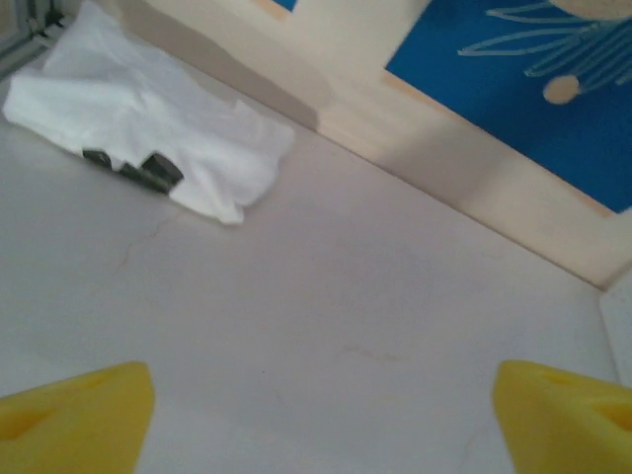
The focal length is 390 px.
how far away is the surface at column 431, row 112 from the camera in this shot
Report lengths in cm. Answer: The camera is 49.6 cm from the surface at column 431, row 112.
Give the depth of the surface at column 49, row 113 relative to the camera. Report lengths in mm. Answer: Estimated at 334 mm.
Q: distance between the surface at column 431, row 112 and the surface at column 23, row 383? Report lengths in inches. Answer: Just about 19.3 in.
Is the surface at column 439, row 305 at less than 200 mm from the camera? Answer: No
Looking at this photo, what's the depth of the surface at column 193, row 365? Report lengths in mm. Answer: Estimated at 307 mm.
